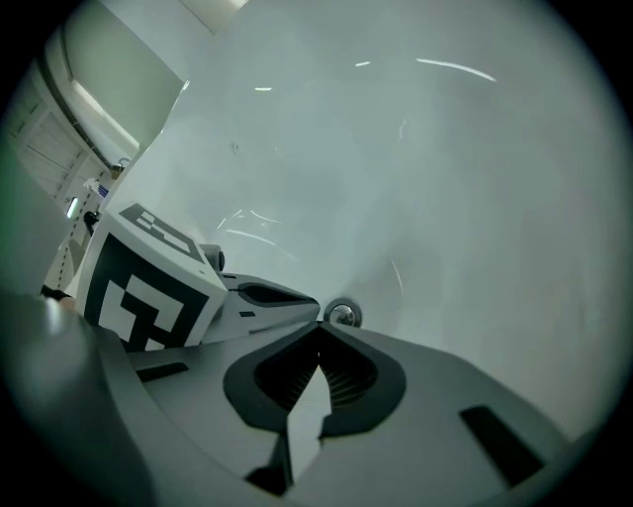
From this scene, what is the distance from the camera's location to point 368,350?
0.066m

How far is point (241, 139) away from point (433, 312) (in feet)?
1.508

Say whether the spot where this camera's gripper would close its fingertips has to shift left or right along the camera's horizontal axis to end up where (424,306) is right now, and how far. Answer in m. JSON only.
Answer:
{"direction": "right", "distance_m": 0.140}

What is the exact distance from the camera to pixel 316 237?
0.273m

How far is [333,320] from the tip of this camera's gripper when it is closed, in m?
0.146

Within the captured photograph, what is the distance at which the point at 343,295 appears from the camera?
0.235 meters

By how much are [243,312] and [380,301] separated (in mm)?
178

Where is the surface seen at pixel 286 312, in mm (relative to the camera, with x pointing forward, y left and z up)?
(129, 29, -56)

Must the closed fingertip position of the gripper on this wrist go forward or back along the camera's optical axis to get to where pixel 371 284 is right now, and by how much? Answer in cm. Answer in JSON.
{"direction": "forward", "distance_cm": 10.6}

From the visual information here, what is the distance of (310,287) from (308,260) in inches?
1.98

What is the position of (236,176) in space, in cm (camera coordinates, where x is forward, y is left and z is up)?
(35.4, 22.1, 20.1)

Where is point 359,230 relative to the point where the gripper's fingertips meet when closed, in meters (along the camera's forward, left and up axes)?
(0.117, -0.070, 0.085)

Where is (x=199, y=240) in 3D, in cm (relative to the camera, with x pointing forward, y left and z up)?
(59.0, 55.4, 5.0)

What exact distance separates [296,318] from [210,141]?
1.565 feet

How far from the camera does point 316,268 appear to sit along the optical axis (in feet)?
0.884

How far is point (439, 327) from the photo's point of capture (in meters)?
0.139

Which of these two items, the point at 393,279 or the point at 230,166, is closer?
the point at 393,279

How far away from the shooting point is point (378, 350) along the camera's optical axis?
0.066m

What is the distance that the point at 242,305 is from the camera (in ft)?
0.364

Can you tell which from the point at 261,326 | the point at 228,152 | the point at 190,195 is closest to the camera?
the point at 261,326

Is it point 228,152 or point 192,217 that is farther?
point 192,217

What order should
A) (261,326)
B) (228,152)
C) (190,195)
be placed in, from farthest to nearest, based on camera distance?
1. (190,195)
2. (228,152)
3. (261,326)

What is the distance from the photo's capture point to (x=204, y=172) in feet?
1.282

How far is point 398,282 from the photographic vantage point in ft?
0.612

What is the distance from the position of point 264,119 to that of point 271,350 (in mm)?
327

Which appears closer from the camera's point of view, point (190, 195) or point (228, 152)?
point (228, 152)

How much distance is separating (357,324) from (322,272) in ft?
0.339
